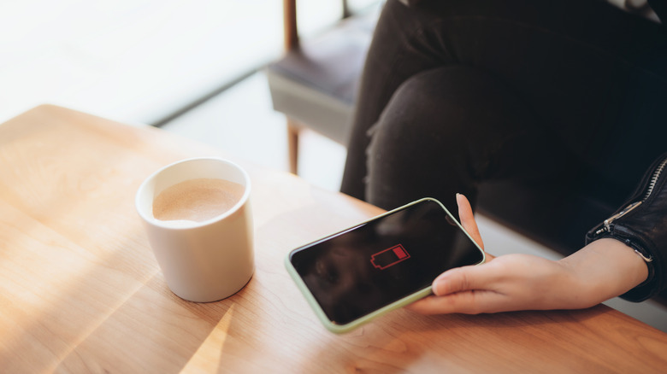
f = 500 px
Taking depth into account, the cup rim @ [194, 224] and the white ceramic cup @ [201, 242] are 0.014 m apart.
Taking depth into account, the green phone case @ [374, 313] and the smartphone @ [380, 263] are 0.046 m apart.
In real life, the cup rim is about 0.080 m long.
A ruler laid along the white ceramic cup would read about 0.104 m.
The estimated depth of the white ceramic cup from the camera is 0.344 m.
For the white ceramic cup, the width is 0.074 m.
